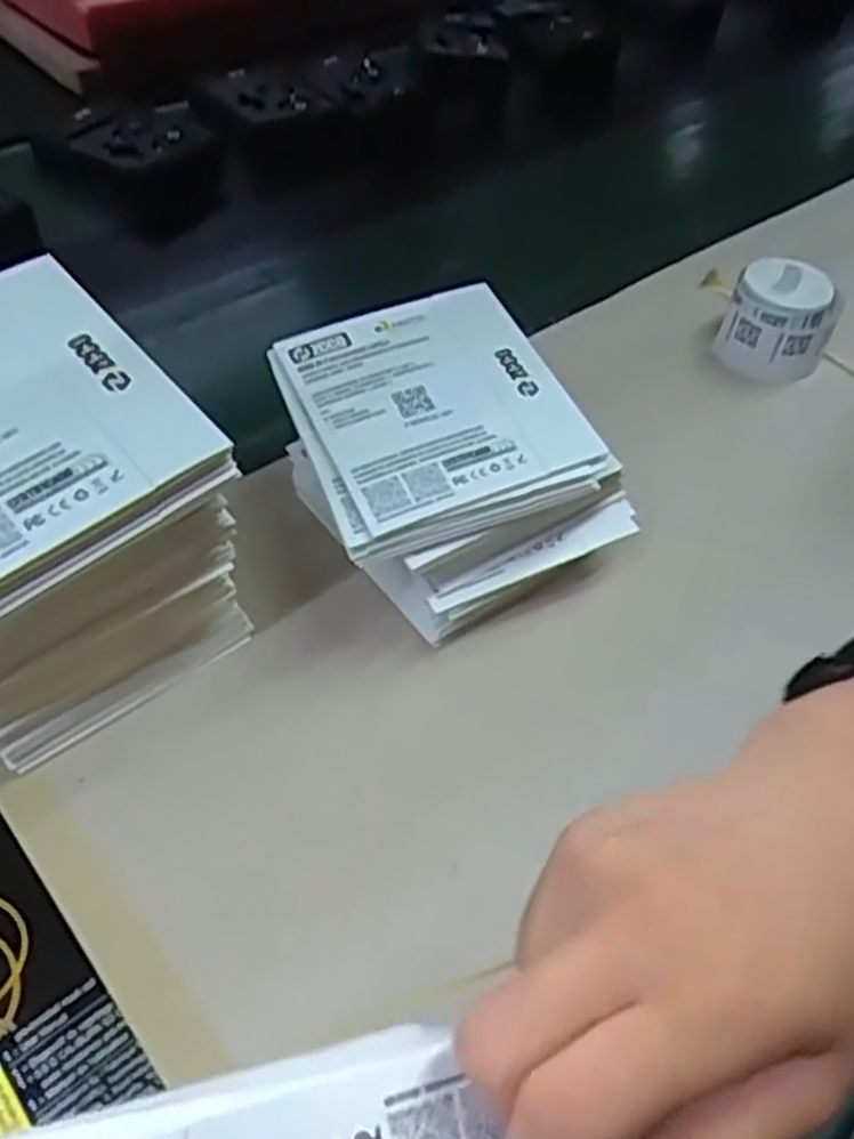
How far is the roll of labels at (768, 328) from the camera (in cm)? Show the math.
Opposite edges: (700, 286), (836, 287)
Physical size: about 8.2 cm
Apparent size = sqrt((836 - 700)^2 + (287 - 286)^2) = 136 px
Focal length: about 900 px
Depth = focal length * physical size / apparent size = 900 * 8.2 / 136 = 54.3 cm
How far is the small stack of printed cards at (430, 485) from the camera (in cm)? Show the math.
Opposite edges: (358, 315), (519, 597)
Physical size: about 15.4 cm
Apparent size = sqrt((519 - 358)^2 + (597 - 315)^2) = 325 px
Depth = focal length * physical size / apparent size = 900 * 15.4 / 325 = 42.6 cm
